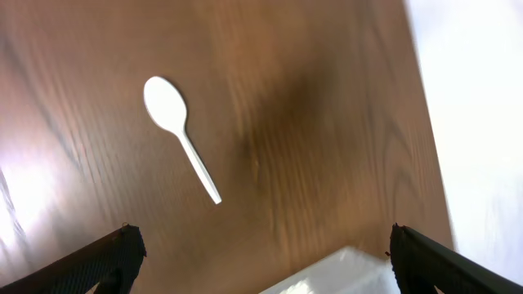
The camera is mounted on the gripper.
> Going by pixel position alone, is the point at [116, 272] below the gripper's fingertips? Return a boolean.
True
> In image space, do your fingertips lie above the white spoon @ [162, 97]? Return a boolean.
False
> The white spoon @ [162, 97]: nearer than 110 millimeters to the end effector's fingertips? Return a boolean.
False
